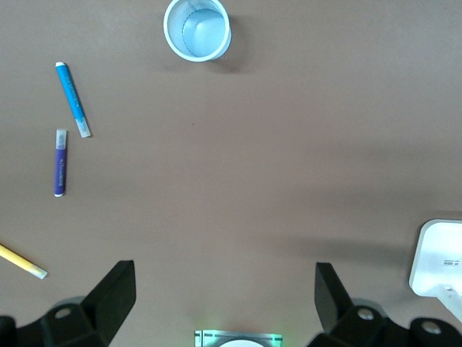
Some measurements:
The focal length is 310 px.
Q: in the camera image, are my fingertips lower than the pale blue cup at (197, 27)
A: Yes.
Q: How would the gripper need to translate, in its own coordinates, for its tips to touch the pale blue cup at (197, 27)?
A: 6.9 cm left, 23.3 cm up and 36.2 cm forward from the fingertips.
